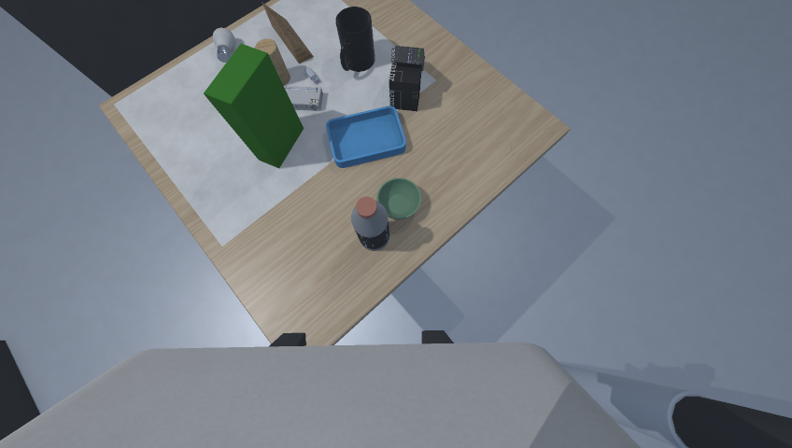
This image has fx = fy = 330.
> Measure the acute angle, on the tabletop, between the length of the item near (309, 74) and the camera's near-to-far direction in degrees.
34 deg
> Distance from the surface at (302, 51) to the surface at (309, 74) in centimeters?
5.3 centimetres
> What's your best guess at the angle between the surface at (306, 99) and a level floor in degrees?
2 deg
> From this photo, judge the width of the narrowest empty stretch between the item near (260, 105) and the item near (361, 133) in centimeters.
5.3 centimetres
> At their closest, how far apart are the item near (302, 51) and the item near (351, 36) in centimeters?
7.0 centimetres
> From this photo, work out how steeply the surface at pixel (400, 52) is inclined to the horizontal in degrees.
38 deg
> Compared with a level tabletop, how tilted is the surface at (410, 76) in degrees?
0 deg
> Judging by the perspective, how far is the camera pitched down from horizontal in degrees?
72 deg
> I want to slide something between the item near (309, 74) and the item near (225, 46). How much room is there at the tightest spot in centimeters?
16.9 centimetres
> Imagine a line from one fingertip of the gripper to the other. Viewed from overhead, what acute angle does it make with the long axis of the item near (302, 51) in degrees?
57 deg
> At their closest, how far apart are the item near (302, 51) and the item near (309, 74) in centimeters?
2.9 centimetres
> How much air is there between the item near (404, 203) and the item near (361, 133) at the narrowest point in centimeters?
6.6 centimetres
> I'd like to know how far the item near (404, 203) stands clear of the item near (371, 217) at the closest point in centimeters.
0.9 centimetres
